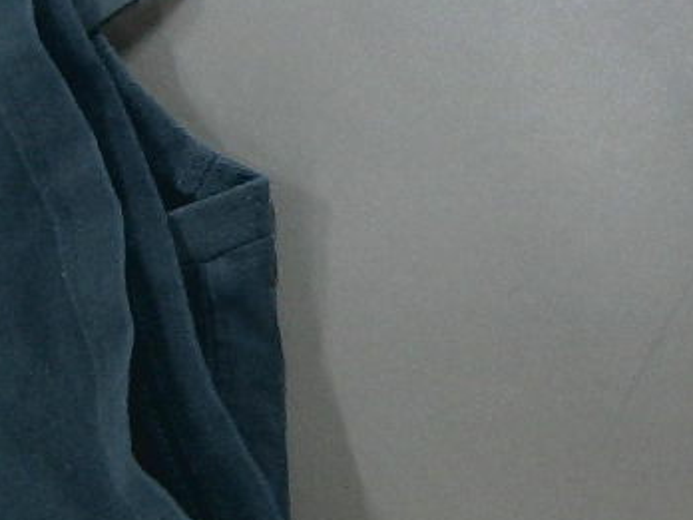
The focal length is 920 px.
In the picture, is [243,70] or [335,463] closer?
[335,463]

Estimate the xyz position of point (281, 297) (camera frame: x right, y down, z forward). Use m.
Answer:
(-0.017, 0.010, 0.252)

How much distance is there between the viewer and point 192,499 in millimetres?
236

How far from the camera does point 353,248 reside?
25.0 centimetres

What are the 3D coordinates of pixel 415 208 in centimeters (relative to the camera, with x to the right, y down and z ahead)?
(1.9, -1.4, 24.7)

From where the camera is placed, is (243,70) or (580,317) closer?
(580,317)

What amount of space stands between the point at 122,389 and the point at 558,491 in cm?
11.1

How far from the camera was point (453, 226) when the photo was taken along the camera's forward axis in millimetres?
244

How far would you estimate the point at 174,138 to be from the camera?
25.9 centimetres

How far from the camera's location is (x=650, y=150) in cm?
23.6

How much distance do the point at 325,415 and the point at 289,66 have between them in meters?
0.098

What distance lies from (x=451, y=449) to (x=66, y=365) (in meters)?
0.105

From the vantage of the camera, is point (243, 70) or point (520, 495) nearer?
point (520, 495)

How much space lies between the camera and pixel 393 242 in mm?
247

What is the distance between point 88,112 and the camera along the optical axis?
0.259m

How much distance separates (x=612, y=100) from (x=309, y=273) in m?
0.093

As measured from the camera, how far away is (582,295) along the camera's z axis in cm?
23.5

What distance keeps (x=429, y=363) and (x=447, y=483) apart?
0.100ft

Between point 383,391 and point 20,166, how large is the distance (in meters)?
0.118

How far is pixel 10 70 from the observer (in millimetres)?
263

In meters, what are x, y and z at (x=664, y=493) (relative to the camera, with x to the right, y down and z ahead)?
(0.078, 0.057, 0.225)
